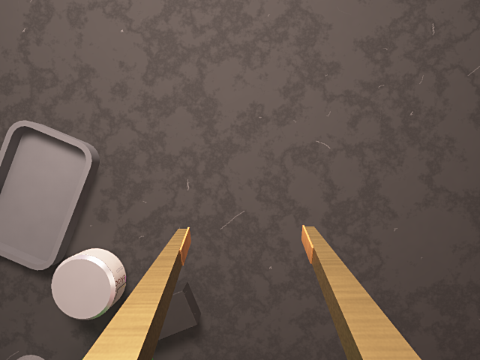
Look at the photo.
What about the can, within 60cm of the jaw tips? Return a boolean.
true

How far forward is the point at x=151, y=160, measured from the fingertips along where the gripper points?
20.9cm

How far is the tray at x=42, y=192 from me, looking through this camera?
33.8cm

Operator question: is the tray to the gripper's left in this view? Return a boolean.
true

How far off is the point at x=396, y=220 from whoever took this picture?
32.3cm

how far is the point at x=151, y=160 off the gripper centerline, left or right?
left 12.8cm

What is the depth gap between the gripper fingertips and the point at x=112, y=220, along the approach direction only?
18.0cm

